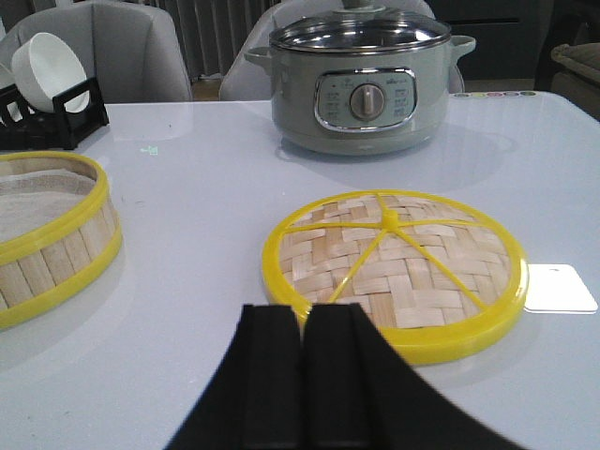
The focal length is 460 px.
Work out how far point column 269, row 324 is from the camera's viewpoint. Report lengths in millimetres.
Point column 269, row 324 sits about 103 mm away.
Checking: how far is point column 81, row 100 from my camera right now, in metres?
It's about 0.724 m away.
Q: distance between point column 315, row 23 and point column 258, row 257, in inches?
Best guess: 14.4 in.
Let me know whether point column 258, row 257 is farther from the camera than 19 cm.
Yes
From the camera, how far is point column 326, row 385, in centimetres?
8.5 cm from the camera.
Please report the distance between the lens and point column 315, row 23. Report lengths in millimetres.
Its depth is about 631 mm.
